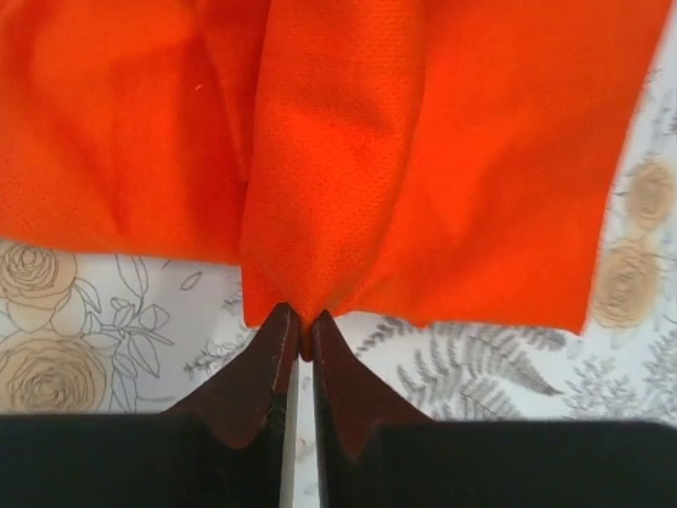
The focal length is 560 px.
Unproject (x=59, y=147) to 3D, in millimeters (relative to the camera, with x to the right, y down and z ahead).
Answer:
(-80, -31, 156)

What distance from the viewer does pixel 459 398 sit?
9.28 inches

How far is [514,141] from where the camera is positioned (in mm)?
184

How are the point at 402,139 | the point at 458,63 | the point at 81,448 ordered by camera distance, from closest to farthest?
the point at 81,448
the point at 402,139
the point at 458,63

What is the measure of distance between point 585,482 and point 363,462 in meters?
0.017

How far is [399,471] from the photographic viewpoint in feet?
0.131

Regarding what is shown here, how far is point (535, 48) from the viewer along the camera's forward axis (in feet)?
0.573

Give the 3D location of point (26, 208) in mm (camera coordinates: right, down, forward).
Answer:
(-91, -13, 159)

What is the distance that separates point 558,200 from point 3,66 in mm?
177

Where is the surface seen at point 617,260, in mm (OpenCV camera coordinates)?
(122, 3, 252)

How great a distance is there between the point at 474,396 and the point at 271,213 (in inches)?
5.56

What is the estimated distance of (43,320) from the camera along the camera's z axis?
0.590ft

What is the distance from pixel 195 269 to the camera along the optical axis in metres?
0.193

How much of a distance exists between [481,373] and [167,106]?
16.2 cm

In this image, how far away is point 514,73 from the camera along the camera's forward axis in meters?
0.176

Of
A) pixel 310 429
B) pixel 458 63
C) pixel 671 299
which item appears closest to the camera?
pixel 458 63

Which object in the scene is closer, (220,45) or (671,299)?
(220,45)

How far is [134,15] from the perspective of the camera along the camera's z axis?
0.157m

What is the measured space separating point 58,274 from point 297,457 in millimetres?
110

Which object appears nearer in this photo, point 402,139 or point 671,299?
point 402,139

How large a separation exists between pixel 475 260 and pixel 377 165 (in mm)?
62

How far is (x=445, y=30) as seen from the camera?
16.8cm
